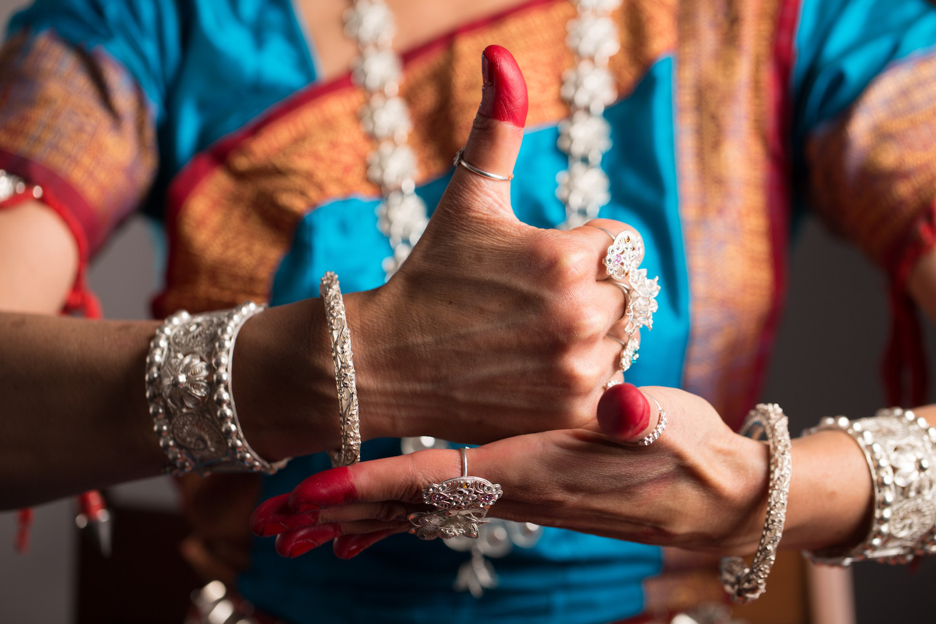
Q1. Is it the case that the spot at column 249, row 155 lies farther from the camera than the floral engraved bracelet seen at column 200, row 393?
A: Yes
B: No
A1. A

Q2. What distance separates the spot at column 137, row 392 from the camera?
A: 17 centimeters
B: 35 centimeters
A2. B

Q3. What distance is the ornate silver bangle seen at column 776, row 506 from the camera at?
A: 34 centimeters
B: 55 centimeters
A3. A

Q4. Seen from the camera, which is farther off, the spot at column 412, row 113 or the spot at column 764, row 517?
A: the spot at column 764, row 517
B: the spot at column 412, row 113
A4. B

